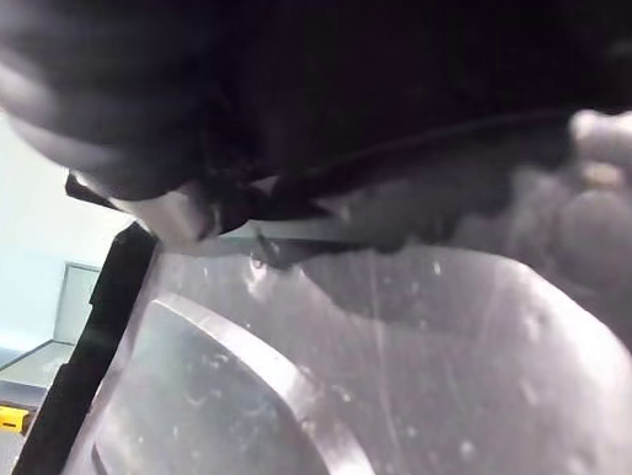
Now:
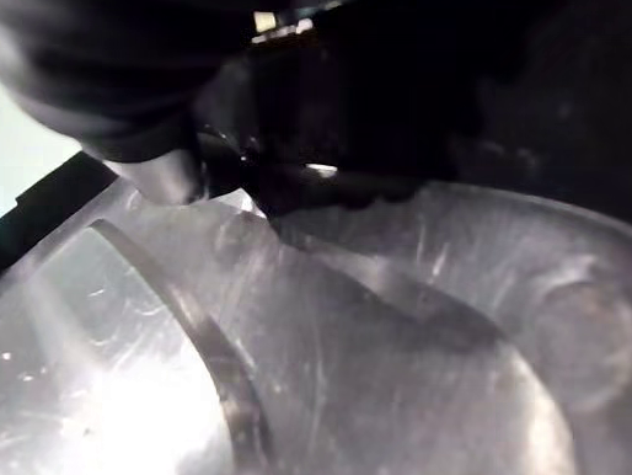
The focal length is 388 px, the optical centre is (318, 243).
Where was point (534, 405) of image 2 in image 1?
moved
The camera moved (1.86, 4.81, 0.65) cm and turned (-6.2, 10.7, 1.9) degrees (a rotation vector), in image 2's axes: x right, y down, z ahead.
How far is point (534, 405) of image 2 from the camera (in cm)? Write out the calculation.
Match in image 1: it moved, so can't triangulate
Depth ≈ 7.1 cm
